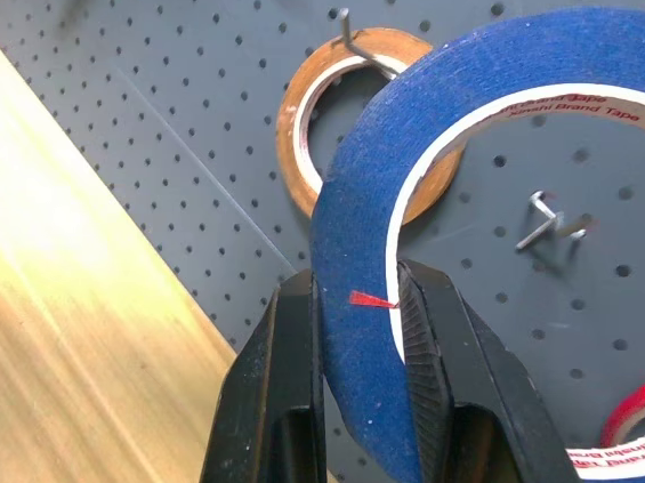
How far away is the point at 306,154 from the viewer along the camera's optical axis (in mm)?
249

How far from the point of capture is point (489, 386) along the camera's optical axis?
0.063 m

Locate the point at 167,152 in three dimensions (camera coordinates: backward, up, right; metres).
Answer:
(-0.329, 0.066, -0.114)

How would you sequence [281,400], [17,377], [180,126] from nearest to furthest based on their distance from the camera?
[281,400], [17,377], [180,126]

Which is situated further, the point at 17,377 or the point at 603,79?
the point at 17,377

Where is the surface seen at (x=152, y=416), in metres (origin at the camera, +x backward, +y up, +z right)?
(-0.277, -0.109, -0.106)

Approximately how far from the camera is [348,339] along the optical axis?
9.2cm

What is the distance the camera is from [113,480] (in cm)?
25.0

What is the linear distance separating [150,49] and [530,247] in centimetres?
28.1

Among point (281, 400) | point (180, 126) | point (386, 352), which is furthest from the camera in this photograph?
point (180, 126)

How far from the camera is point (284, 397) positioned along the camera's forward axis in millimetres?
63

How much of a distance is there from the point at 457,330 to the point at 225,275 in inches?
10.74

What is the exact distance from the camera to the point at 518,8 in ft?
0.652

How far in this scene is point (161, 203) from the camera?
34.4 centimetres

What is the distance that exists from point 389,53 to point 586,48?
0.135 metres

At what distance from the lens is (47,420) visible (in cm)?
25.3

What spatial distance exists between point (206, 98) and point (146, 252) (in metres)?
0.121

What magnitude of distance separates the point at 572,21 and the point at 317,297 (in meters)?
0.078

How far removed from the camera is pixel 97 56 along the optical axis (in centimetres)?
34.6

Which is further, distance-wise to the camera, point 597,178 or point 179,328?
point 179,328

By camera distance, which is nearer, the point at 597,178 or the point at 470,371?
the point at 470,371

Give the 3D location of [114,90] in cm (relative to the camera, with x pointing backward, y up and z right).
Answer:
(-34.5, 11.7, -16.1)

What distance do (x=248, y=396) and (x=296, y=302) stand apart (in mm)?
21
